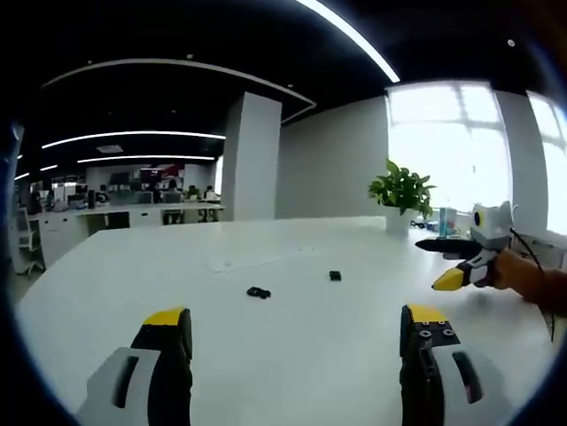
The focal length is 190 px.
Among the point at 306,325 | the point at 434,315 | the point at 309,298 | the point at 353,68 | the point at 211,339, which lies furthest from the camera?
the point at 353,68

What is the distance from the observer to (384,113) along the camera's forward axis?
6.936 feet

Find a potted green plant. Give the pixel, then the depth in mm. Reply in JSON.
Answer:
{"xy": [401, 193], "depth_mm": 777}

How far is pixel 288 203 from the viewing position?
147.53 inches

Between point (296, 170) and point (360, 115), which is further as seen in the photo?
point (296, 170)

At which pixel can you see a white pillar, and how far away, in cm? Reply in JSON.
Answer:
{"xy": [252, 160], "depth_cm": 256.9}

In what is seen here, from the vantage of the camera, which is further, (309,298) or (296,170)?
(296,170)

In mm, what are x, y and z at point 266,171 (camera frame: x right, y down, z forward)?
(-389, -774, 2736)

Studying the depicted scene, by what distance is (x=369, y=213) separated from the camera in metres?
2.434

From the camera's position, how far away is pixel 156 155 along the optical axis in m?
4.156

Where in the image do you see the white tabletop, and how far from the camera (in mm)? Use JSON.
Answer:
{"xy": [292, 355], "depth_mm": 141}

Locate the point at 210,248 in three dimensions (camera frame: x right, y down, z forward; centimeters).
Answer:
(-21.2, 6.4, 45.4)

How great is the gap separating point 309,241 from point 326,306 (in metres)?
0.352

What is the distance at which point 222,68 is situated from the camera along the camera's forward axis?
1.802 meters

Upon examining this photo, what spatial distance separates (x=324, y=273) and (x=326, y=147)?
9.820 feet

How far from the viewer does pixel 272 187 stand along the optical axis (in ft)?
9.343

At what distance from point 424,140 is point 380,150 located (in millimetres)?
665

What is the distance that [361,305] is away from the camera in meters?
0.226

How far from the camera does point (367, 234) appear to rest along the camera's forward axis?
0.730m

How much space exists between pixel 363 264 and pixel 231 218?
92.82 inches
